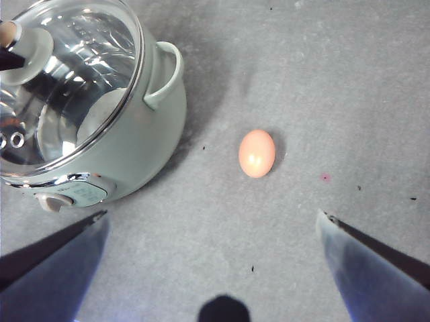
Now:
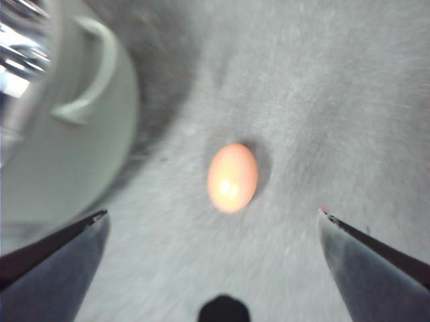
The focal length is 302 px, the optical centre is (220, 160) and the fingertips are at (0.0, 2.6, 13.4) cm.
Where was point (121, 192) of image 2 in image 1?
[171, 172]
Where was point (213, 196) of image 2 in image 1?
[242, 166]
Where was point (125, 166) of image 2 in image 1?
[174, 154]
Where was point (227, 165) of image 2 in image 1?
[252, 143]
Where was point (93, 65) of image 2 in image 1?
[165, 71]
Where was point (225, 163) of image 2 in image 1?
[251, 142]
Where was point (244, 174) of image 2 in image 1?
[265, 149]
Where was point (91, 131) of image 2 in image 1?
[161, 119]
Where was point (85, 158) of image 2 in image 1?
[155, 137]
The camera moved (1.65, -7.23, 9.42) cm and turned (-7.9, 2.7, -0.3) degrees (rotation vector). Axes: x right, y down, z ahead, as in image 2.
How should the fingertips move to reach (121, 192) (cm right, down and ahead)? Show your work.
In image 1: (171, 172)
Lens distortion: small
With the camera's turn undone = (171, 172) rotated by (7.9, -2.7, 0.3) degrees = (156, 130)
Shift in y = 130 − 192 = -62 px
Pixels from centre = 130 − 160 = -30 px
Depth = (focal length × move down − pixels from centre × move ahead) / shift = (302 × (-7.23) − (-30) × 9.42) / (-62) = (-2183.46 − (-282.6)) / (-62) = -1900.86 / (-62) = 30.7 cm
Right of the camera = (x − centre x) × depth / focal length = (121 − 220) × 30.7 / 302 = -10.1 cm
Down from the camera = (y − centre y) × depth / focal length = (192 − 160) × 30.7 / 302 = 3.3 cm
Offset = (right, down, depth) − fingertips = (-10.1, 3.3, 30.7) − (0.0, 2.6, 13.4) = (-10.1, 0.7, 17.3) cm
Between the fingers? no
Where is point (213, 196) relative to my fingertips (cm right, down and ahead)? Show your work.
In image 1: (242, 166)
Lens distortion: small
With the camera's turn undone = (242, 166) rotated by (7.9, -2.7, 0.3) degrees = (228, 124)
Shift in y = 124 − 196 = -72 px
Pixels from centre = 124 − 160 = -36 px
Depth = (focal length × move down − pixels from centre × move ahead) / shift = (302 × (-7.23) − (-36) × 9.42) / (-72) = (-2183.46 − (-339.12)) / (-72) = -1844.34 / (-72) = 25.6 cm
Right of the camera = (x − centre x) × depth / focal length = (213 − 220) × 25.6 / 302 = -0.6 cm
Down from the camera = (y − centre y) × depth / focal length = (196 − 160) × 25.6 / 302 = 3.1 cm
Offset = (right, down, depth) − fingertips = (-0.6, 3.1, 25.6) − (0.0, 2.6, 13.4) = (-0.6, 0.5, 12.2) cm
Between the fingers? no
